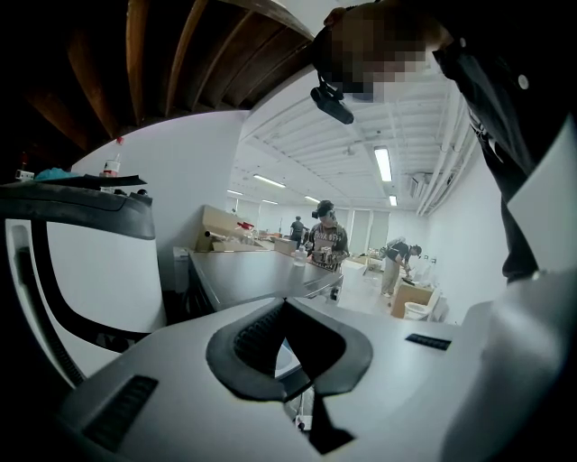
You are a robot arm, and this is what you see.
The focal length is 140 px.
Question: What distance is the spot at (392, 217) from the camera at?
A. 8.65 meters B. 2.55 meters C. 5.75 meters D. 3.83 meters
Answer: D

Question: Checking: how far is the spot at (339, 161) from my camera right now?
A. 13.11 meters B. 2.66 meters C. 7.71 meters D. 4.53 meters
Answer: B

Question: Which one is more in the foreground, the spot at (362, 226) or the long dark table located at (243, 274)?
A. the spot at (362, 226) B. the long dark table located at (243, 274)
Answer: B

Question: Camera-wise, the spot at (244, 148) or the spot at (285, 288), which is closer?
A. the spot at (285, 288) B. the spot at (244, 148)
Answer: A

